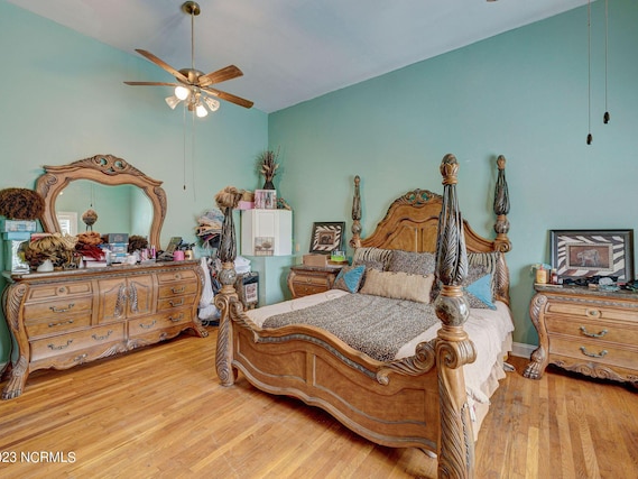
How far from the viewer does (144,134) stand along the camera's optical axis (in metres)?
3.80

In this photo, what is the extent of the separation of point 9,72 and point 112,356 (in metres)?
2.84

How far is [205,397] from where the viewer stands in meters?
2.40

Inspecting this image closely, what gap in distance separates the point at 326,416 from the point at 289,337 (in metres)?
0.61

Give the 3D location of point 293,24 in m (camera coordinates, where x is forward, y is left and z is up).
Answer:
(2.99, 0.24, 2.11)

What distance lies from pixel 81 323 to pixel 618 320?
14.9ft

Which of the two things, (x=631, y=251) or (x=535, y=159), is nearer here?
(x=631, y=251)

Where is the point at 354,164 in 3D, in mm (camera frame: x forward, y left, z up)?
(4237, -513, 1053)

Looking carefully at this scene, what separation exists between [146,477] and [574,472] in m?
2.24

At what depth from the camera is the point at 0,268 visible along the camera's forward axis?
2.89 meters

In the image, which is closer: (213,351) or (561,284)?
(561,284)

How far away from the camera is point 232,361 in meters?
2.58

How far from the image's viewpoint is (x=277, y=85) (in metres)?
4.29

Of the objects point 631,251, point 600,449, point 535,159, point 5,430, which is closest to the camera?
point 600,449

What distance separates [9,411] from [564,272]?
4631 mm

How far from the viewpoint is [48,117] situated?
3125 mm

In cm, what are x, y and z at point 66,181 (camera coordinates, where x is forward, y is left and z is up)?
(322, 255, 59)

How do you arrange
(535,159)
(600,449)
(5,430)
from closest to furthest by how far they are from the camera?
(600,449) → (5,430) → (535,159)

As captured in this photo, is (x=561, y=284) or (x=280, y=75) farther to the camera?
(x=280, y=75)

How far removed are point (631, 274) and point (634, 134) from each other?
1205 mm

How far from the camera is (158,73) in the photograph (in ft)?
12.8

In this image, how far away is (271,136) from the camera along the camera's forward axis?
5.25 metres

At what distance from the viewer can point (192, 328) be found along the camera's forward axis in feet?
12.4
